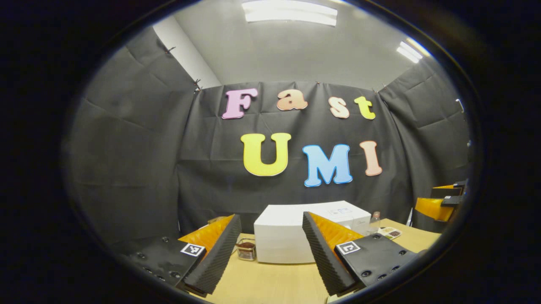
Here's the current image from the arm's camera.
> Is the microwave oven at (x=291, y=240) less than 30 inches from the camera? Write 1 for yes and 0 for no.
1
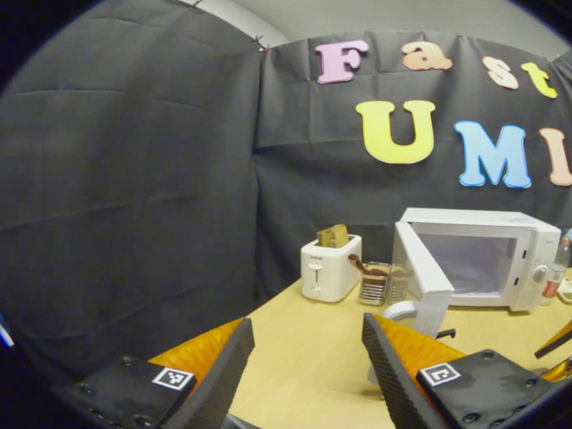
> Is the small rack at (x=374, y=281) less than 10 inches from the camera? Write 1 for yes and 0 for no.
0
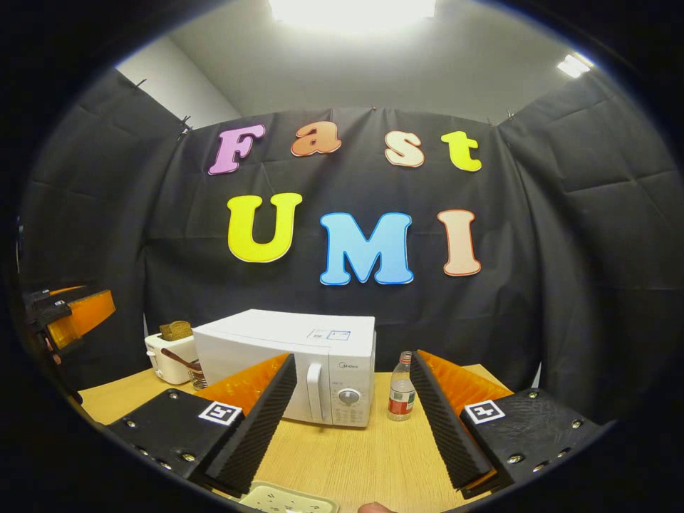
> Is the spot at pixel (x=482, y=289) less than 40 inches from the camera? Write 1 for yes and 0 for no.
1
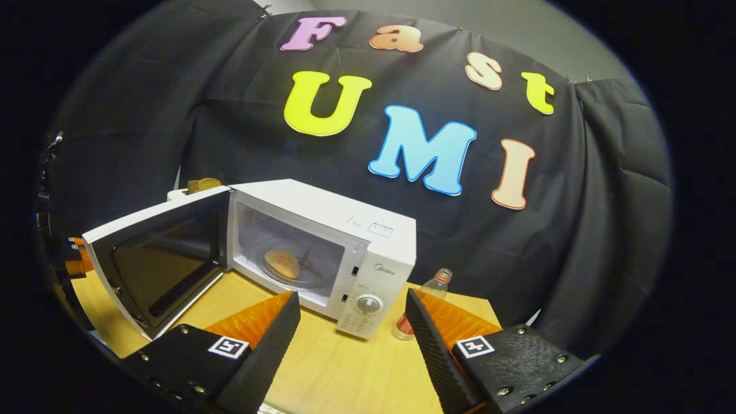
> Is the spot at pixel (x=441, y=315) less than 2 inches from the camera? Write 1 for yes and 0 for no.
0
